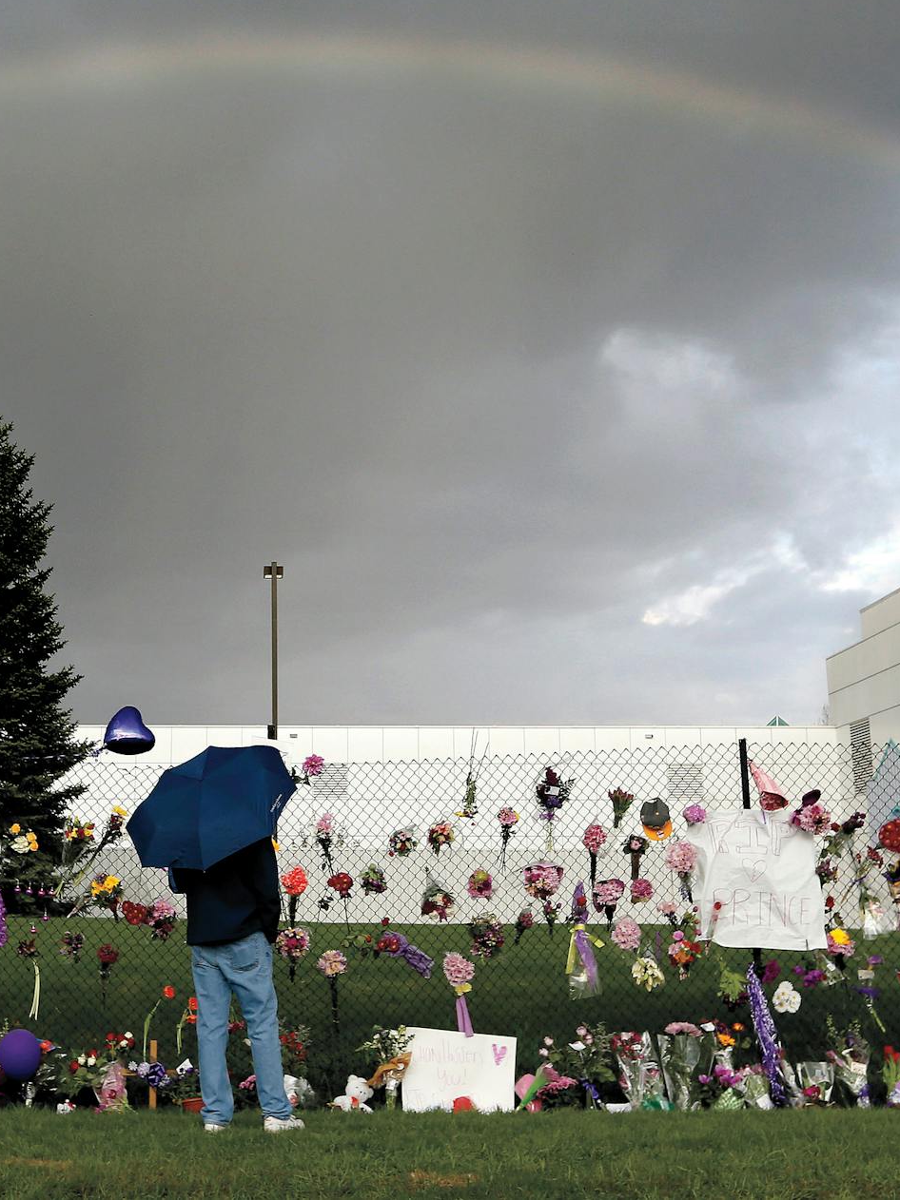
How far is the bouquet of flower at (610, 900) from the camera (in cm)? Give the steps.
Endpoints: (609, 878), (609, 923)
Actual size ≈ 26.5 cm
Apparent size = 923 - 878 = 45 px
Focal length ≈ 1320 px
Distance from the camera = focal length * actual size / apparent size = 1320 * 26.5 / 45 = 777.3 cm
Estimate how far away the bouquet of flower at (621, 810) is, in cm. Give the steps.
Endpoints: (614, 788), (619, 827)
Actual size ≈ 23.7 cm
Apparent size = sqrt((619 - 614)^2 + (827 - 788)^2) = 39 px
Distance from the camera = focal length * actual size / apparent size = 1320 * 23.7 / 39 = 802.2 cm
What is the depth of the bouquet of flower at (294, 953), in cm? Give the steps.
Endpoints: (292, 927), (292, 981)
Actual size ≈ 32.5 cm
Apparent size = 981 - 927 = 54 px
Distance from the camera = focal length * actual size / apparent size = 1320 * 32.5 / 54 = 794.4 cm
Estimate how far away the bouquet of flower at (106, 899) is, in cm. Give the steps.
Endpoints: (116, 875), (116, 921)
Actual size ≈ 27.6 cm
Apparent size = 921 - 875 = 46 px
Distance from the camera = focal length * actual size / apparent size = 1320 * 27.6 / 46 = 792.0 cm
